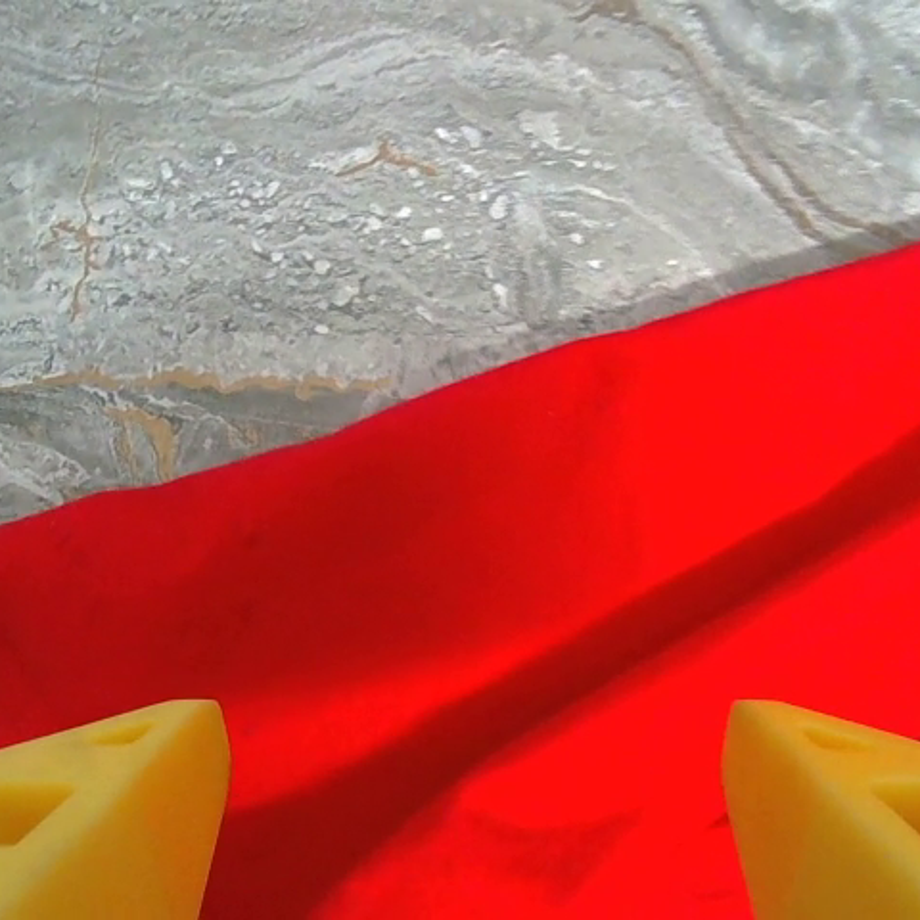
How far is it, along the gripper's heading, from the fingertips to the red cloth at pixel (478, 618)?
2.2 in.
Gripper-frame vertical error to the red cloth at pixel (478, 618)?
Down 0.9 in.
